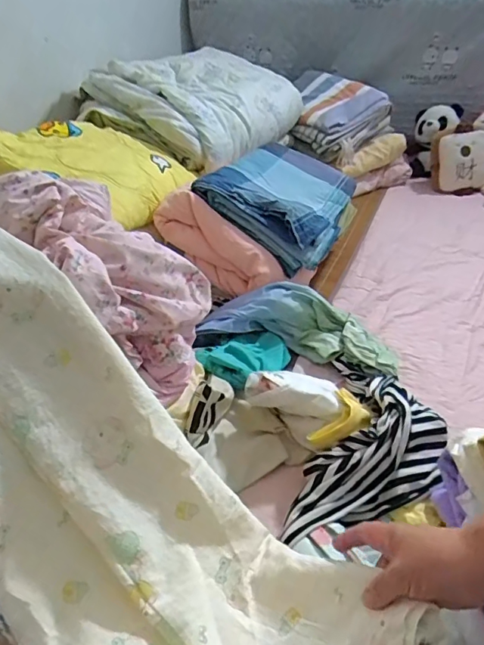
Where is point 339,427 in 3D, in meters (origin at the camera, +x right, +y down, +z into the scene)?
(0.139, 0.149, 0.684)

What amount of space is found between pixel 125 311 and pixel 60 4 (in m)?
1.580

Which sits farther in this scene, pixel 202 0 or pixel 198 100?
pixel 202 0

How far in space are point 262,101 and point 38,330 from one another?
0.990 metres

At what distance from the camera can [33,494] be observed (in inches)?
20.50

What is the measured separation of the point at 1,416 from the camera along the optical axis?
50.9 cm

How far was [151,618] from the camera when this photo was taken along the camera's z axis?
1.586ft

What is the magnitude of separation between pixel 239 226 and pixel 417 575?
27.17 inches

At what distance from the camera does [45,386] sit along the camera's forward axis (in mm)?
528

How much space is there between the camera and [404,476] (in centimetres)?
65.9

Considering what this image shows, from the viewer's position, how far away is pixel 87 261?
572 millimetres

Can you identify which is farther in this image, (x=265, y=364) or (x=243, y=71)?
(x=243, y=71)

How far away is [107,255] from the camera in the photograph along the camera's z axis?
0.605 metres

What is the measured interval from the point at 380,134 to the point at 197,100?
617 mm

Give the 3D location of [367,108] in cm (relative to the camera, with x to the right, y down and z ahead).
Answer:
(37.9, -64.4, 143.1)

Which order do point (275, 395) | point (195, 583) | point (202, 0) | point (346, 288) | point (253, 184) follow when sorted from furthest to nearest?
1. point (202, 0)
2. point (346, 288)
3. point (253, 184)
4. point (275, 395)
5. point (195, 583)

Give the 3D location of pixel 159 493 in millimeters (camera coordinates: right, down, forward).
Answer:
(-94, 193, 545)

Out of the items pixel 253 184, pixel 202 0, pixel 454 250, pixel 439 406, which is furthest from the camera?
pixel 202 0

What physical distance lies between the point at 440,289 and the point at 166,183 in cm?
65.4

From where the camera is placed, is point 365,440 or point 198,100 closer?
point 365,440

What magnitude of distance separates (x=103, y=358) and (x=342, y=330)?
0.522 metres

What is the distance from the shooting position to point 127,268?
2.008 ft

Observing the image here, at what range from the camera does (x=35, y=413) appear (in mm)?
518
